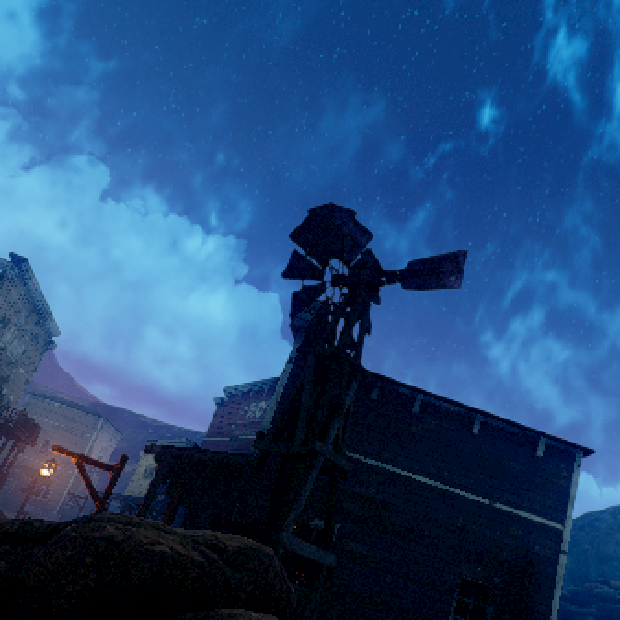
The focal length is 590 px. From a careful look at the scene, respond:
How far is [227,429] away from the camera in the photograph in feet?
132

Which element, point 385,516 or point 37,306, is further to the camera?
point 37,306

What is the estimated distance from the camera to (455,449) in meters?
14.5

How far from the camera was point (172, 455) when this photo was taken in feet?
45.4

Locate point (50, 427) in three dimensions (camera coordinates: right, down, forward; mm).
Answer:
(-26354, 12268, 63122)

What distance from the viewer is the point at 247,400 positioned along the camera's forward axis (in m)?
40.1

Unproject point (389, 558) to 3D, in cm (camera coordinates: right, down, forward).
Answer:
(188, 580, 1333)

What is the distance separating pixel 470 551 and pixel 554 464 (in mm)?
3219

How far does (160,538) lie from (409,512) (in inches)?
435

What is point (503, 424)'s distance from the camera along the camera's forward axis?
48.6 feet

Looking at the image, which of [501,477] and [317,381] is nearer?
[317,381]

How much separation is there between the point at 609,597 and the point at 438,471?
4110 centimetres

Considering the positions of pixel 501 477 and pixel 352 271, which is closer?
pixel 352 271

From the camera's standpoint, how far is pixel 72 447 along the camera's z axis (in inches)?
2458

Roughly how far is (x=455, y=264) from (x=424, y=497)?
22.8 ft

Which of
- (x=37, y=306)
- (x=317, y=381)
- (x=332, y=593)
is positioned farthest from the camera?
(x=37, y=306)

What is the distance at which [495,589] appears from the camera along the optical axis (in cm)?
1314

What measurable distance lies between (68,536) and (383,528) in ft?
36.0

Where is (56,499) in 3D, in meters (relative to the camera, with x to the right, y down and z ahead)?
(-24.81, 18.89, 60.25)

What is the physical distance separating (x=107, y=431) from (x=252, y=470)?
62126 mm

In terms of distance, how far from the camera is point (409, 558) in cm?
1335

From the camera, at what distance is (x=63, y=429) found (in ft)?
207

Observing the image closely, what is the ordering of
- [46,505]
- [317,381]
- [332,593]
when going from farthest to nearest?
[46,505], [332,593], [317,381]
